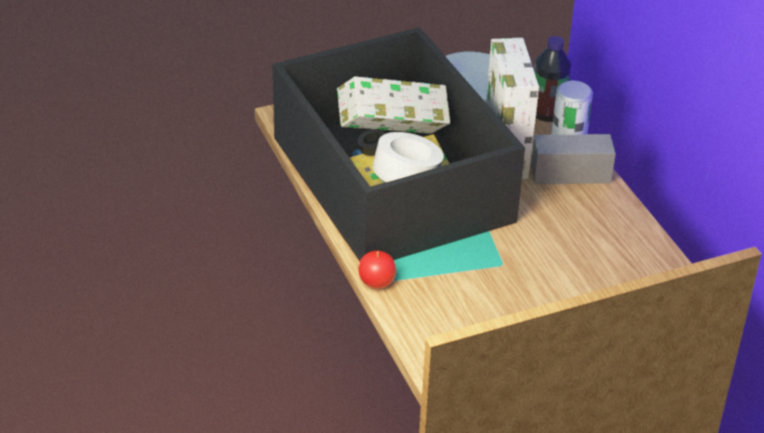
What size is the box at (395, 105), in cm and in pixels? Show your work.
Actual span ≈ 20.2 cm
Endpoints: (339, 101), (447, 109)
Apparent span = √((447 - 339)² + (109 - 101)²) = 108 px
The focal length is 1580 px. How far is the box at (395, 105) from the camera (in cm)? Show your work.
Depth = focal length · actual span / apparent span = 1580 · 20.2 / 108 = 295.5 cm
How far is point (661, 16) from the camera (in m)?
2.90
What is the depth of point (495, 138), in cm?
277.1
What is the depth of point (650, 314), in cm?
252.6
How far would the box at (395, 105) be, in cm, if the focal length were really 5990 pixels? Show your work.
Depth = focal length · actual span / apparent span = 5990 · 20.2 / 108 = 1120.4 cm
